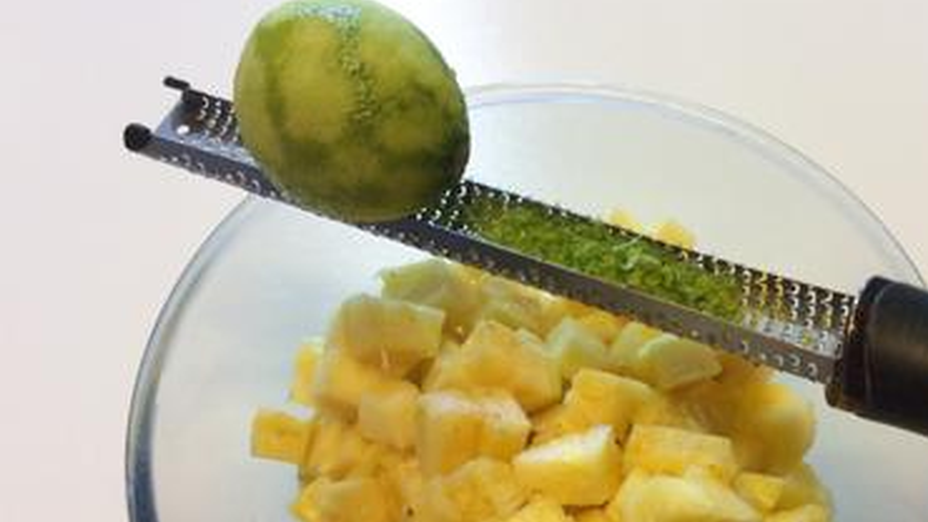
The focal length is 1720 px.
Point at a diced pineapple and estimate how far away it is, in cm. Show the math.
Pixel: (467, 427)
Edges: (417, 435), (527, 420)
Span in pixels = √((527 - 417)² + (435 - 420)²) = 111 px
Real span ≈ 3.1 cm
Depth = focal length · real span / span in pixels = 1720 · 3.1 / 111 = 48.0 cm
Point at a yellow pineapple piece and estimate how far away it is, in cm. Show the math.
Pixel: (678, 452)
Edges: (625, 445), (733, 458)
Span in pixels = √((733 - 625)² + (458 - 445)²) = 109 px
Real span ≈ 3.0 cm
Depth = focal length · real span / span in pixels = 1720 · 3.0 / 109 = 47.3 cm
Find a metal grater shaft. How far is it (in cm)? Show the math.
Pixel: (447, 234)
Edges: (131, 129), (838, 345)
Span in pixels = √((838 - 131)² + (345 - 129)²) = 739 px
Real span ≈ 19.7 cm
Depth = focal length · real span / span in pixels = 1720 · 19.7 / 739 = 45.9 cm
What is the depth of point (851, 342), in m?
0.424
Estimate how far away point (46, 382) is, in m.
0.588
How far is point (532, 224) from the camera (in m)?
0.468
